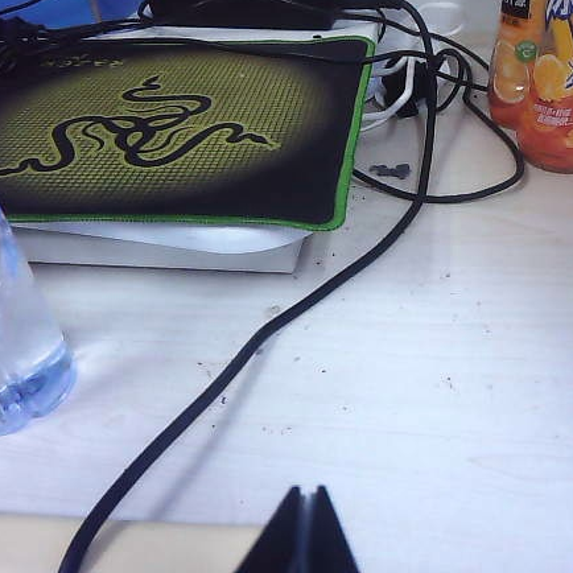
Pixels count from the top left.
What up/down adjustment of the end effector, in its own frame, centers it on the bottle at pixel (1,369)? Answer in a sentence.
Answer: In gripper coordinates, the vertical correction needed to align with the bottle at pixel (1,369) is 8.5cm down.
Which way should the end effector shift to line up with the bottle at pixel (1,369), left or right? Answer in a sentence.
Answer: With the gripper as reference, the bottle at pixel (1,369) sits to the left.
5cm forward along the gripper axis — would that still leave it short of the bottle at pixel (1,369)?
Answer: yes
